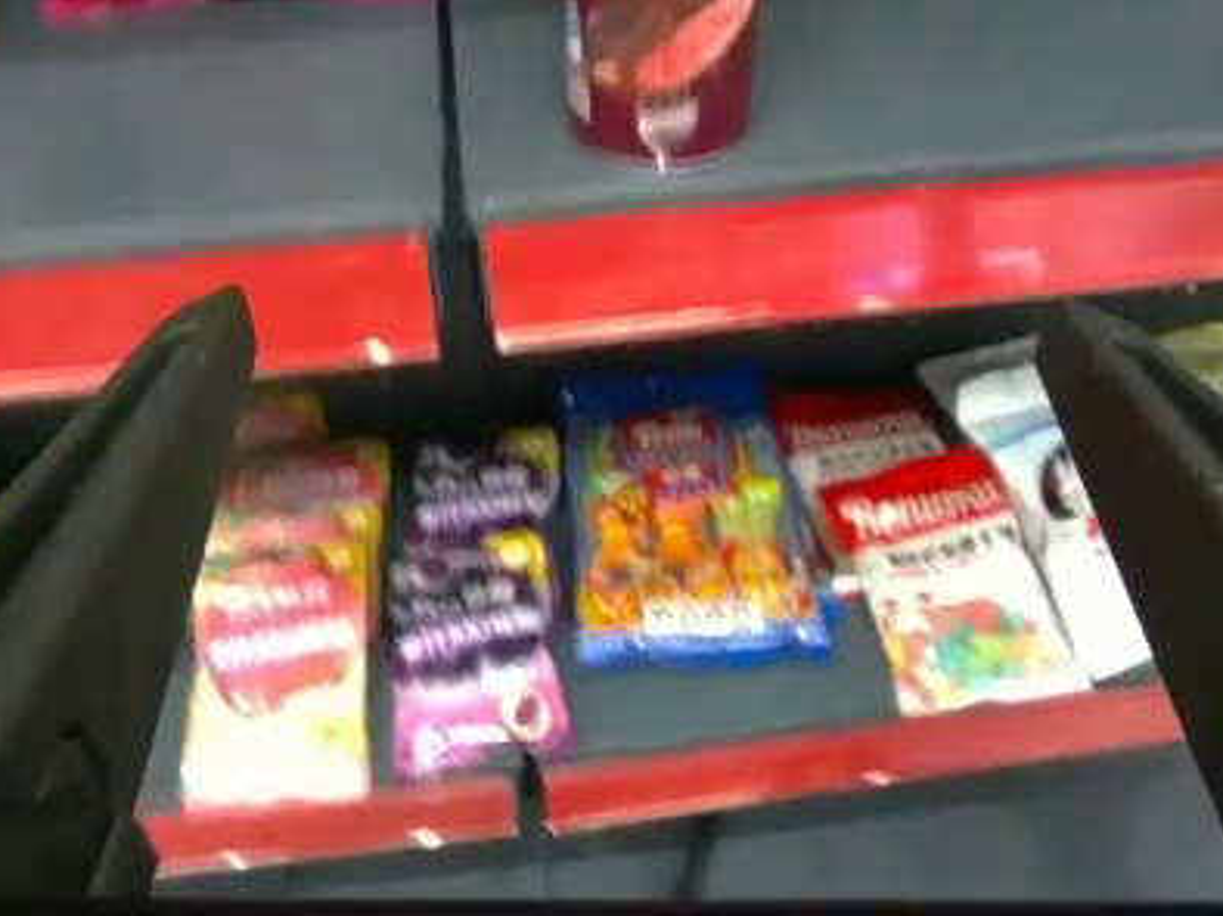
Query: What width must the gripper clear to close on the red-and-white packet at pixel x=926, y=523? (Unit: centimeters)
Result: 11.1 centimeters.
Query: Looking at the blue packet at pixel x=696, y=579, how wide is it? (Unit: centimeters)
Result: 15.1 centimeters.
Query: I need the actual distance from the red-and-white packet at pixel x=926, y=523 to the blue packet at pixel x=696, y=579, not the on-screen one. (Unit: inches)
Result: 6.3 inches.
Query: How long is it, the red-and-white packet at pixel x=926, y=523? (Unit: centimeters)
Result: 16.5 centimeters.
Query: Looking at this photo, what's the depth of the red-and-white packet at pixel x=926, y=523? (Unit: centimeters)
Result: 67.7 centimeters.
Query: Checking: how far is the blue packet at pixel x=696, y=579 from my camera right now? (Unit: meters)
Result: 0.661 meters.
